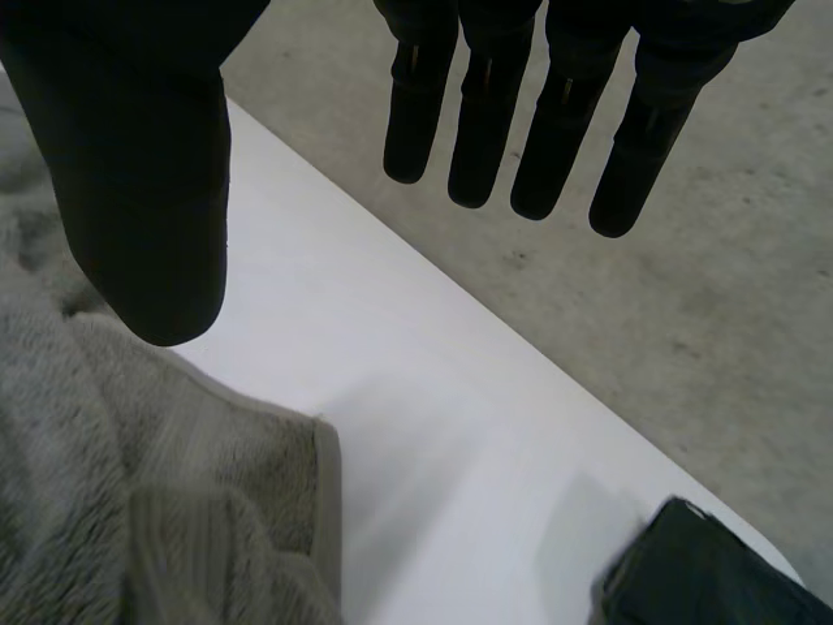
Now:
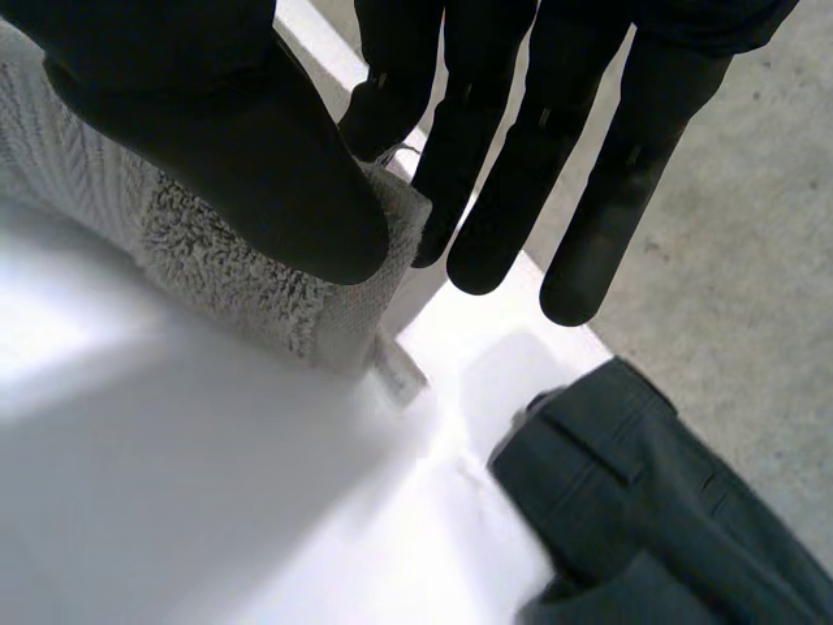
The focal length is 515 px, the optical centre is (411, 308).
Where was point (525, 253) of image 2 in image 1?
[558, 368]
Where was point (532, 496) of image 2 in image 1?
out of view
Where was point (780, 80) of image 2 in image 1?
[765, 184]
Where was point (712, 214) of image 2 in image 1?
[732, 309]
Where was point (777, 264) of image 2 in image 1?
[808, 349]
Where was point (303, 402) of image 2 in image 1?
out of view
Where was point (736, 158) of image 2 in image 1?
[742, 256]
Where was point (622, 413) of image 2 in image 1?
[699, 583]
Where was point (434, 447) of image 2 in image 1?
out of view
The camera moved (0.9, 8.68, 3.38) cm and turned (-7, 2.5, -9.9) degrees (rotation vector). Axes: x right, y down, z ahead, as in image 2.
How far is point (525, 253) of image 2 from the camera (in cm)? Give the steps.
In image 1: (558, 368)
Lens distortion: small
Without the rotation = (558, 368) rotated by (7, -2.5, 9.9) degrees = (526, 327)
Shift in y = 327 − 253 = 74 px
Pixels from centre = 327 − 308 = 19 px
Depth = (focal length × move down − pixels from centre × move ahead) / shift = (515 × 8.68 − 19 × 3.38) / 74 = (4470.2 − 64.22) / 74 = 4405.98 / 74 = 59.5 cm
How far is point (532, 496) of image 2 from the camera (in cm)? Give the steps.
In image 1: out of view, so can't triangulate
Estimated depth ≈ 24.1 cm
